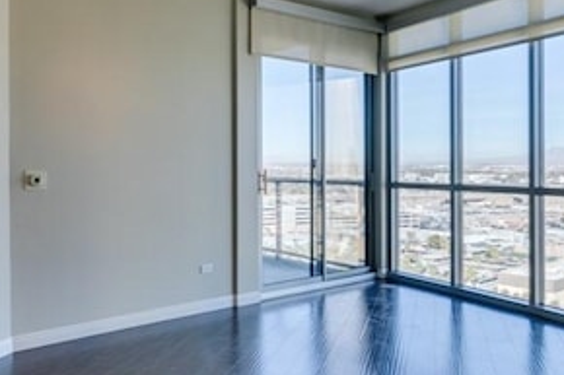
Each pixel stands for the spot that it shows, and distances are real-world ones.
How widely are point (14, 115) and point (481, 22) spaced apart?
4.28 m

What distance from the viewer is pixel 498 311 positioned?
17.3 feet

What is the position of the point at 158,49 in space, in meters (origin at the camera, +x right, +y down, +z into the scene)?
(-1.08, -1.19, 4.35)

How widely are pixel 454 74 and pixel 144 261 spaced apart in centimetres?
362

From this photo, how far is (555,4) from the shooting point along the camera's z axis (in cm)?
476

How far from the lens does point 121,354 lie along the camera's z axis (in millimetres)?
3670

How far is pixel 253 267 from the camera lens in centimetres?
516

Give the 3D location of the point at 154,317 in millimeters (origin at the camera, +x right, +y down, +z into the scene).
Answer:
(-1111, 1102, 4433)

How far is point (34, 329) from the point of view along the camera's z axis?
3.69 m

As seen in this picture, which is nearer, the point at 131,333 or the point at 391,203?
the point at 131,333

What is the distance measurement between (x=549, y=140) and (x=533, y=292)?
1.33 m

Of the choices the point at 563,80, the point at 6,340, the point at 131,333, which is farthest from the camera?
the point at 563,80

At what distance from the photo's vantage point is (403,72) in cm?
623

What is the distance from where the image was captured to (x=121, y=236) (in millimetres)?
4177

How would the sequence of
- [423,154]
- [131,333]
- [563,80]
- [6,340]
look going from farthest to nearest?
[423,154] → [563,80] → [131,333] → [6,340]

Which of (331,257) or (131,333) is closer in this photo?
(131,333)

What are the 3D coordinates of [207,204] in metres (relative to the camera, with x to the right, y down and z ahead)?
(-0.72, 0.15, 4.81)

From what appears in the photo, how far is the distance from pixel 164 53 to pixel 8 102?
1.43 metres

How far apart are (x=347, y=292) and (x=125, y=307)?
2.49m

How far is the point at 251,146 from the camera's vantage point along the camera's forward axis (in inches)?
200

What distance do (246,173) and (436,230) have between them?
87.9 inches

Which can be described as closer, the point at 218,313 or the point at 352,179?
the point at 218,313

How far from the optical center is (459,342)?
4.30 metres
